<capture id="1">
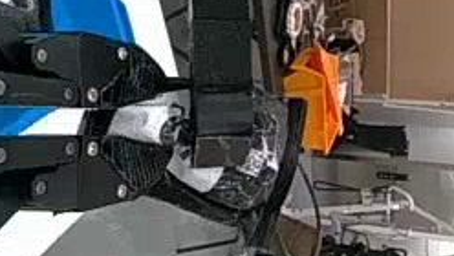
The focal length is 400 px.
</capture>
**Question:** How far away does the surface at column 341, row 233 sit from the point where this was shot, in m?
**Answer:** Approximately 3.57 meters

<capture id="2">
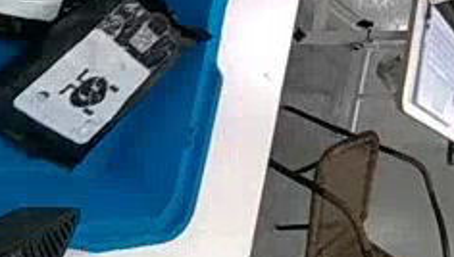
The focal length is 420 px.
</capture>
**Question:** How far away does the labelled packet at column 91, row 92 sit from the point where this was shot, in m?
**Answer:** Approximately 0.25 meters

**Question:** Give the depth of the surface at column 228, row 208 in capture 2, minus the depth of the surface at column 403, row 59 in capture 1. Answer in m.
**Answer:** -2.81 meters

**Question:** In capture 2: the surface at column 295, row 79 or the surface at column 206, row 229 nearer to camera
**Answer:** The surface at column 206, row 229

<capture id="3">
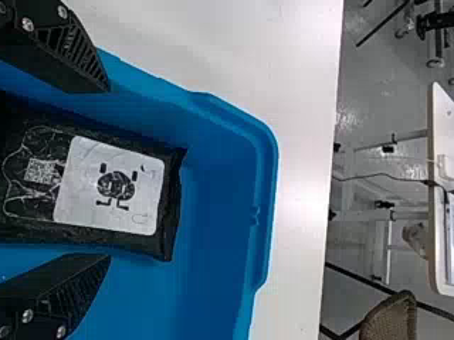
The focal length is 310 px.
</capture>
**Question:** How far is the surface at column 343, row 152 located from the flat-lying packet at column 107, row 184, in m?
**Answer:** Approximately 1.12 meters

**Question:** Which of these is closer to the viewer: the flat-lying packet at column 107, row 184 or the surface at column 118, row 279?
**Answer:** The flat-lying packet at column 107, row 184

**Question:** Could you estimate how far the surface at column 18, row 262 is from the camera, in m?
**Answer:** Approximately 0.19 meters

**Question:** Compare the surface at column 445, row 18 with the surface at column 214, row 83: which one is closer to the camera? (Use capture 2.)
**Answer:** The surface at column 214, row 83

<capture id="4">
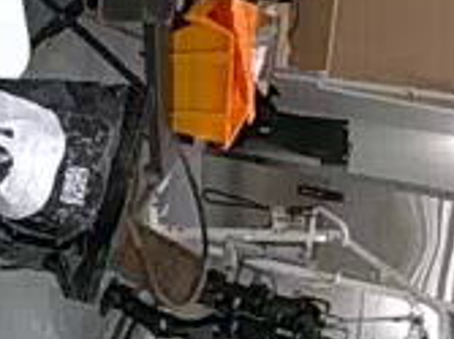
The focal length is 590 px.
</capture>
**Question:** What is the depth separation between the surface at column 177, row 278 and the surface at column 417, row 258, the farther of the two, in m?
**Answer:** Approximately 3.08 meters

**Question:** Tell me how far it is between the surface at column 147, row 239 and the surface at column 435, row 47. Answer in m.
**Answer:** Approximately 2.19 meters

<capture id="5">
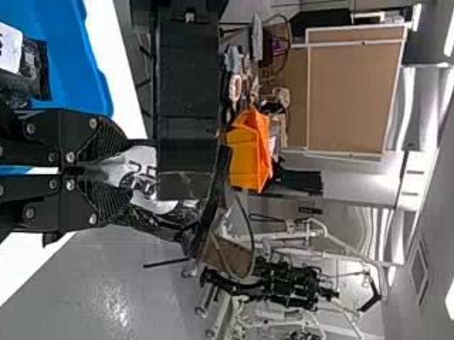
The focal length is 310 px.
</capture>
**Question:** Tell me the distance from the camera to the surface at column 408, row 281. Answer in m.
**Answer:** Approximately 4.88 meters

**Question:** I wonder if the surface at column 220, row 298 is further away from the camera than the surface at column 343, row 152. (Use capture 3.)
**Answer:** No

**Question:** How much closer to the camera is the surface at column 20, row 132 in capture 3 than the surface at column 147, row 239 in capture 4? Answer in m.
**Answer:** 2.03 meters

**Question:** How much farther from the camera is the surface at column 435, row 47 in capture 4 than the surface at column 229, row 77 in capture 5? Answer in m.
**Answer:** 2.22 meters

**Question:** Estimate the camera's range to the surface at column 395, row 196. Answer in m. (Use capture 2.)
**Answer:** Approximately 3.22 meters

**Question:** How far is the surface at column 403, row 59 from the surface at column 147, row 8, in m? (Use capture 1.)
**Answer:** Approximately 3.09 meters

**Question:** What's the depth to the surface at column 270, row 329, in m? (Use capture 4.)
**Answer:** Approximately 3.11 meters

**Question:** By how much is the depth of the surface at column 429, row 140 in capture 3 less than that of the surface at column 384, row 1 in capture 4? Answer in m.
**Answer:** 2.53 meters

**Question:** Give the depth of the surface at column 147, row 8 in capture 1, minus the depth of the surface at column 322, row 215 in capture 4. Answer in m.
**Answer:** -3.00 meters

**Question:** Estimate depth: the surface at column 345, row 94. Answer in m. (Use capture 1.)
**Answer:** Approximately 1.59 meters

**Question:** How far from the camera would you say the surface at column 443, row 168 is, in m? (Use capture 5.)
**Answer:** Approximately 4.00 meters

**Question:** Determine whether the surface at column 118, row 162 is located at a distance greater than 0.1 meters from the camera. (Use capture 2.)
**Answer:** Yes

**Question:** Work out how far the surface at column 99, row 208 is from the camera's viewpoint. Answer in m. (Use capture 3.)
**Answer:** Approximately 0.20 meters

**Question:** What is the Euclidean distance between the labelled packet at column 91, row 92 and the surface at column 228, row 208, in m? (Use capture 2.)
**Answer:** Approximately 0.23 meters

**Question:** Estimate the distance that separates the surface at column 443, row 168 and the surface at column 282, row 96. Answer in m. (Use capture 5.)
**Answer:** Approximately 2.57 meters

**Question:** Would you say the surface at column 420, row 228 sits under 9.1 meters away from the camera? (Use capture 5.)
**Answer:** Yes

